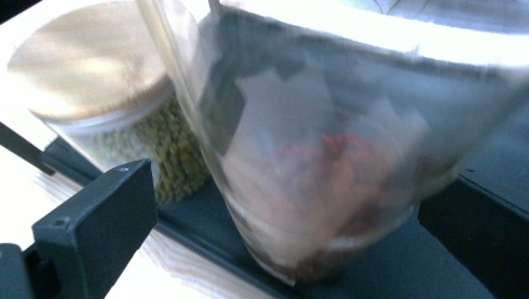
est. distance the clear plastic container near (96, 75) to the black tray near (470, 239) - 139mm
